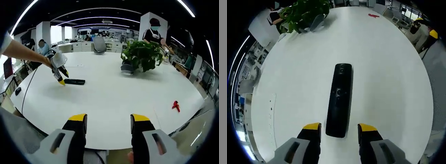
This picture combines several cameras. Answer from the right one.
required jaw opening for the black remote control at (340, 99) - 1.6 in
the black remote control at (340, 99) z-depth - 5.2 in
